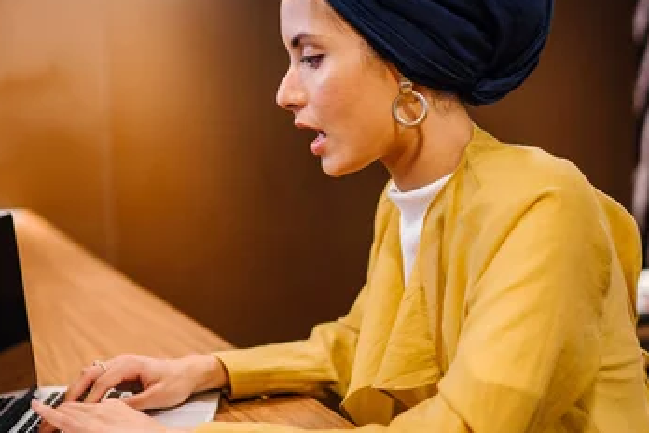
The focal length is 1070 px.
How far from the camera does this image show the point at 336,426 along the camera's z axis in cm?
127

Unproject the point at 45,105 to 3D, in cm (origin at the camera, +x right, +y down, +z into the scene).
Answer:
(-103, -41, 391)

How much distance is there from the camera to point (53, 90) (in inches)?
154

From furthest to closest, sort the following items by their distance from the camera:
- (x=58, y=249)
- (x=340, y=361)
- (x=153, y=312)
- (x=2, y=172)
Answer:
(x=2, y=172)
(x=58, y=249)
(x=153, y=312)
(x=340, y=361)

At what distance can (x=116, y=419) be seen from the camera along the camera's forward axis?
1075 mm

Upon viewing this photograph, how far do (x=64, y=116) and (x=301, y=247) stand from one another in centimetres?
110

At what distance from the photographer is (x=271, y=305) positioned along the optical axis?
4372mm

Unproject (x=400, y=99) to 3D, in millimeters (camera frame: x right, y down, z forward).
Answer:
(85, -131, 1197)

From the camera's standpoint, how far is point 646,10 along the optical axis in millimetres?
4863

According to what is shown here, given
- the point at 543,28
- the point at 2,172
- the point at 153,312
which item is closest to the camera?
the point at 543,28

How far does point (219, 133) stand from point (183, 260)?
521 mm

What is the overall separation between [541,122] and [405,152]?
3636 mm

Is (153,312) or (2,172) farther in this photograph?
(2,172)

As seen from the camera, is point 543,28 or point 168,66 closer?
point 543,28

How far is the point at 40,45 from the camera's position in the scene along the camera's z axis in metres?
3.88

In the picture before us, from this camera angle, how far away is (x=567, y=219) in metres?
1.06

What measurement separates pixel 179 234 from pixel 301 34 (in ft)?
10.1

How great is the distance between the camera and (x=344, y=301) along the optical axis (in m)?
4.50

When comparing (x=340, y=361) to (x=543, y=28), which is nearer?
(x=543, y=28)

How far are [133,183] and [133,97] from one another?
33 centimetres

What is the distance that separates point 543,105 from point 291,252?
1327mm

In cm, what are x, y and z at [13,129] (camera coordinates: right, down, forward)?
(-113, -32, 387)

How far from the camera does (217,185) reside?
13.8ft
